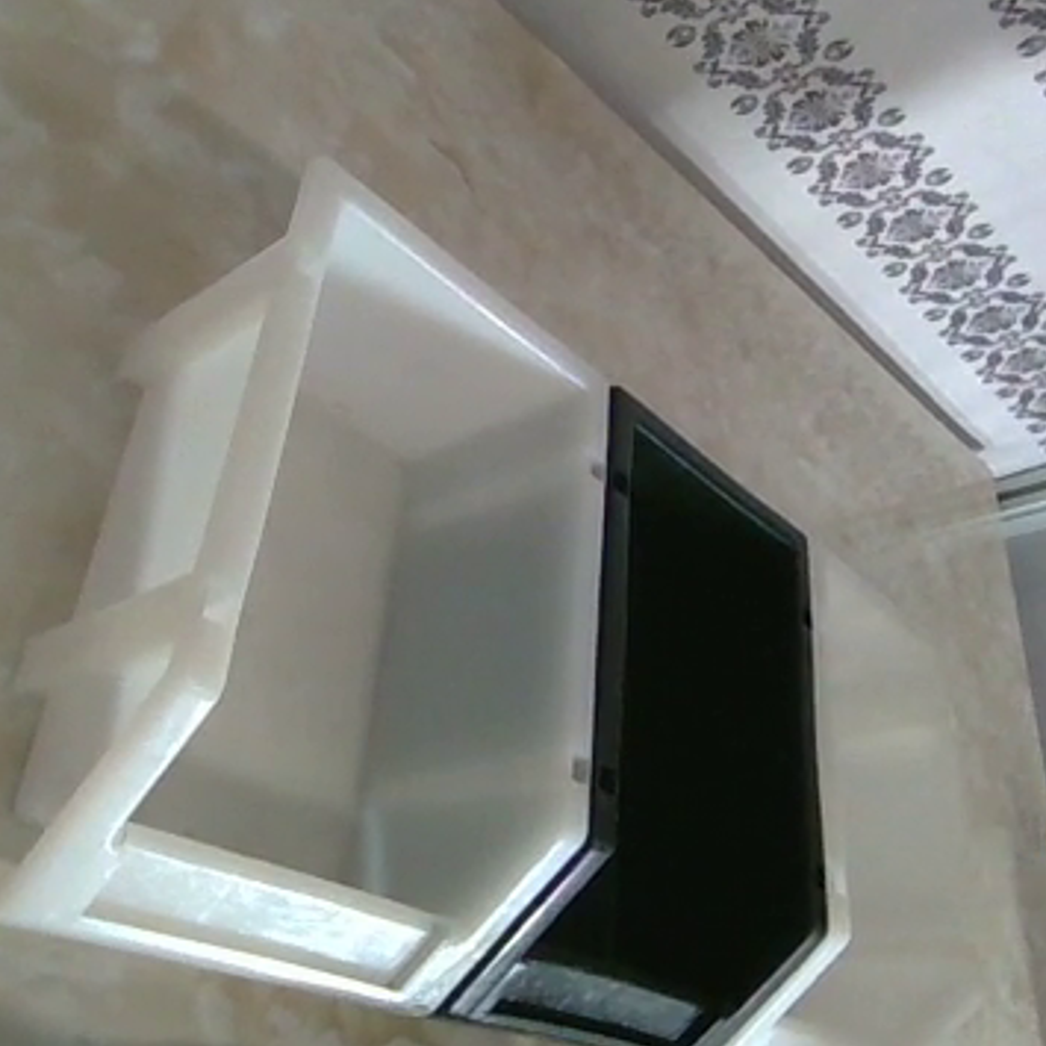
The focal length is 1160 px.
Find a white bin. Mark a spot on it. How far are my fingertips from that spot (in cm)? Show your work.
Where the fingertips would meet: at (500, 854), depth ≈ 9.4 cm
White bin: at (310, 761), depth ≈ 32.7 cm
Ahead = object depth - fingertip depth = 32.7 - 9.4 = 23.3 cm
Right of the fingertips ≈ -5.1 cm
Down from the fingertips ≈ 5.9 cm
Distance = √(ahead² + right² + down²) = √(23.3² + (-5.1)² + 5.9²) = 24.6 cm
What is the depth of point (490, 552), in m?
0.342
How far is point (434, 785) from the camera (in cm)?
31.9
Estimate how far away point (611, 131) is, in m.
0.590
